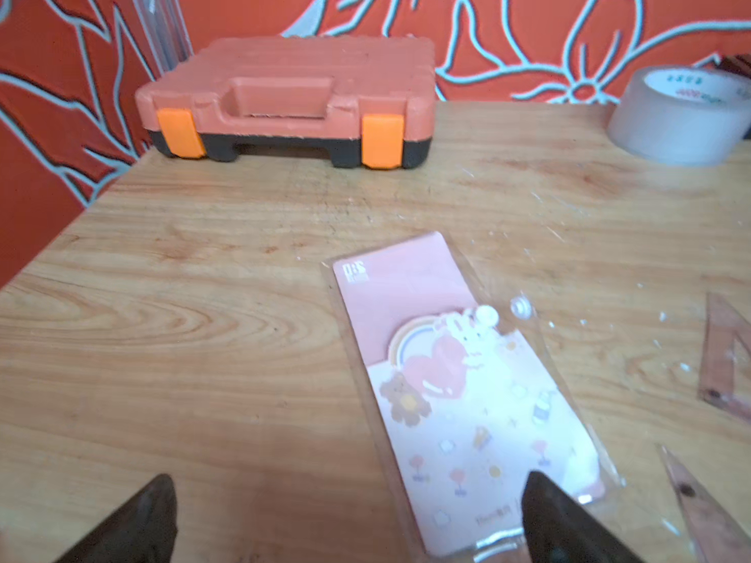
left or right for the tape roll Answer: right
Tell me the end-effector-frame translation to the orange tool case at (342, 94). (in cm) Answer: left: 0.3 cm, up: 9.9 cm, forward: 25.8 cm
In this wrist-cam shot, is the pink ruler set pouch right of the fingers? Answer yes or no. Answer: yes
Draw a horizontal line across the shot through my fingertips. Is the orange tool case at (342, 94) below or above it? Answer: above
